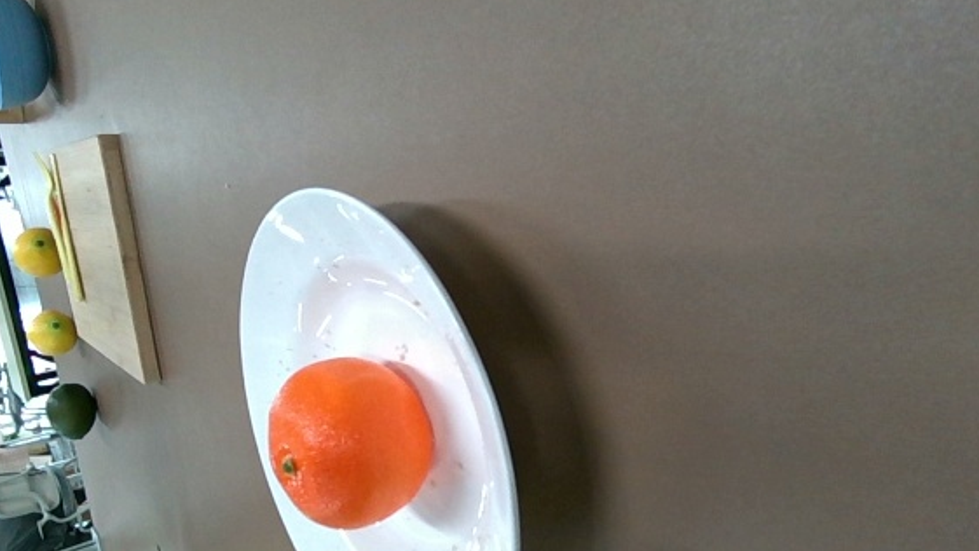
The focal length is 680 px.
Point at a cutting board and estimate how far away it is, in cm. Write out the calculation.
Position in the image: (114, 312)
Endpoints: (81, 142), (120, 367)
Apparent size = sqrt((120 - 81)**2 + (367 - 142)**2) = 228 px
Real size ~ 23.6 cm
Depth = focal length * real size / apparent size = 680 * 23.6 / 228 = 70.4 cm
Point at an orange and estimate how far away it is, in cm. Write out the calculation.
Position in the image: (349, 431)
Endpoints: (351, 358), (351, 527)
Apparent size = 527 - 358 = 169 px
Real size ~ 7.1 cm
Depth = focal length * real size / apparent size = 680 * 7.1 / 169 = 28.6 cm
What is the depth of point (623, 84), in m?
0.195
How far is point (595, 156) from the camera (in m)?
0.208
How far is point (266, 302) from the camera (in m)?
0.353
